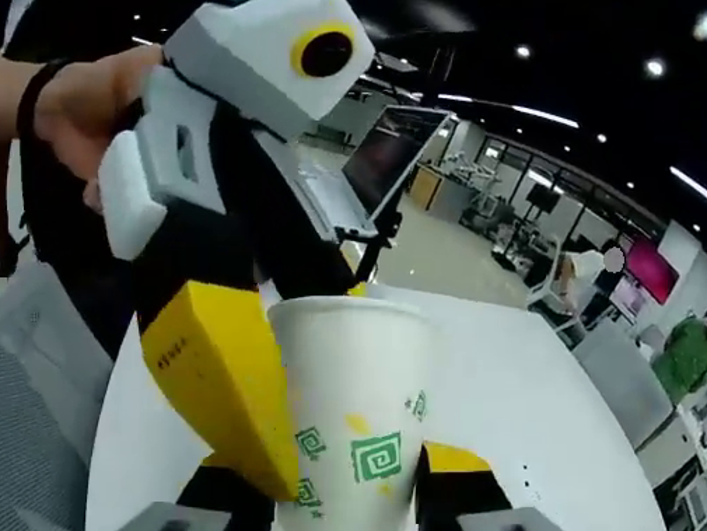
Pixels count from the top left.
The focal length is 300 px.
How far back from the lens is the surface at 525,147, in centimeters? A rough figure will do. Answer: I'd estimate 482 cm.
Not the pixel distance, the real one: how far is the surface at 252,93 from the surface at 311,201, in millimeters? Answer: About 58 mm.
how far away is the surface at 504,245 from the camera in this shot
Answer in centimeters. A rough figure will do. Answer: Roughly 455 cm.
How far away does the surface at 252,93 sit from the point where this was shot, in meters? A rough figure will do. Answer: Close to 0.10 m.
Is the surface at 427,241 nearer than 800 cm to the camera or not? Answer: yep
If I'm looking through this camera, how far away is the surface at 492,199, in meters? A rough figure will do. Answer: Its depth is about 4.89 m.
